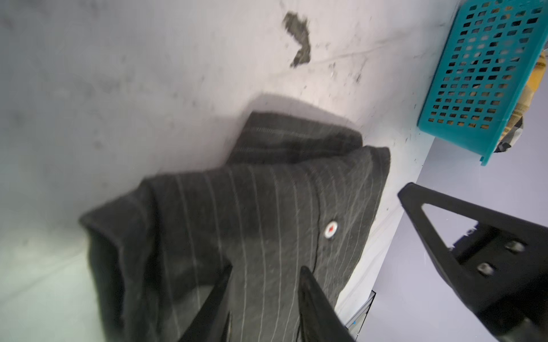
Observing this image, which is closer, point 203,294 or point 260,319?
point 203,294

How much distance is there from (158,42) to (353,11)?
0.483 ft

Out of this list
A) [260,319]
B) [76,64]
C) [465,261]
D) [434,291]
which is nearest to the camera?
[76,64]

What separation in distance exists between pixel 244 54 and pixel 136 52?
0.163ft

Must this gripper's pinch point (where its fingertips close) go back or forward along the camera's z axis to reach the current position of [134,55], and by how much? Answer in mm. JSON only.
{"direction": "back", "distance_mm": 20}

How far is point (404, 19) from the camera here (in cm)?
20.6

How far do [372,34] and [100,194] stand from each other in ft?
0.748

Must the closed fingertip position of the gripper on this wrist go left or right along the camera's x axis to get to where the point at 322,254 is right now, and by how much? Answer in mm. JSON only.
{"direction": "right", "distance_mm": 39}

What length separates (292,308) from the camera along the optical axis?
0.137 meters

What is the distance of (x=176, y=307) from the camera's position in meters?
0.085

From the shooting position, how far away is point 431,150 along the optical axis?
0.546 m

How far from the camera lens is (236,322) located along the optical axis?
0.112 meters

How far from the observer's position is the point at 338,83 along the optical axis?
0.534ft

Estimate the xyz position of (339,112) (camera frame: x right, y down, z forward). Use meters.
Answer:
(0.065, -0.049, 0.178)

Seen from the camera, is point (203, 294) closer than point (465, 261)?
Yes

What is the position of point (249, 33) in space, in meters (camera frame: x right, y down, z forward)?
(-0.011, -0.066, 0.101)

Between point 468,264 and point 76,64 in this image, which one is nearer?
point 76,64

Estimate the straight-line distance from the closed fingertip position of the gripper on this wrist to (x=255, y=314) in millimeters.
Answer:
41

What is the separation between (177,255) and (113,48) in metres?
0.078

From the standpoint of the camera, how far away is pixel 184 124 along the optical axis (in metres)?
0.094

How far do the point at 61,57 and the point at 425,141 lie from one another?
0.593 meters

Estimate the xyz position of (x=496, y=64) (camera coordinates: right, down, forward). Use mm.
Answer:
(319, -138, 270)

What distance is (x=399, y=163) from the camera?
36.7 centimetres

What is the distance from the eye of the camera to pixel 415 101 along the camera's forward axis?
317 millimetres

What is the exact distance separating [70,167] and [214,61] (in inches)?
2.84

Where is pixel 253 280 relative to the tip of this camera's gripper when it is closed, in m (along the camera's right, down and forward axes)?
(-0.008, 0.008, 0.014)

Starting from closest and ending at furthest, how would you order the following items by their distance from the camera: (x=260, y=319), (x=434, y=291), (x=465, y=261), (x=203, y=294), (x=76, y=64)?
(x=76, y=64) → (x=203, y=294) → (x=260, y=319) → (x=465, y=261) → (x=434, y=291)
